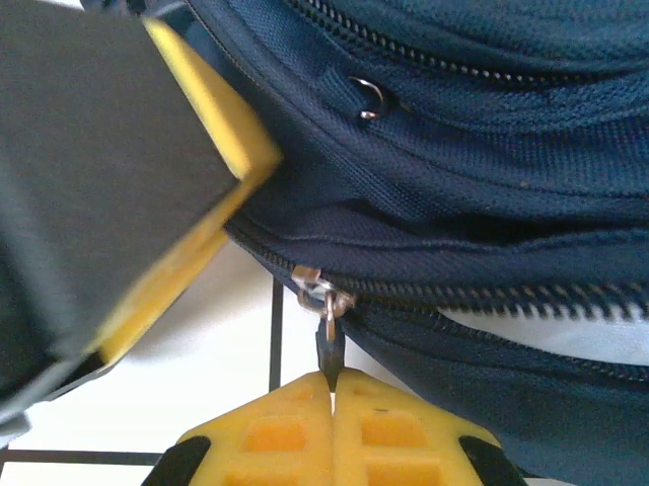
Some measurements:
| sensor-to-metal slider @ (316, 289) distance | 3.6 inches. |
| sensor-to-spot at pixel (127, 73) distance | 2.6 inches. |
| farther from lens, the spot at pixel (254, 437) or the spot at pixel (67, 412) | The spot at pixel (67, 412). |
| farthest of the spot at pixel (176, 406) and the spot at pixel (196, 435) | The spot at pixel (176, 406). |
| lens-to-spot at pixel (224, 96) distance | 3.2 inches. |
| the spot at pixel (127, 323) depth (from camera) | 2.5 inches. |
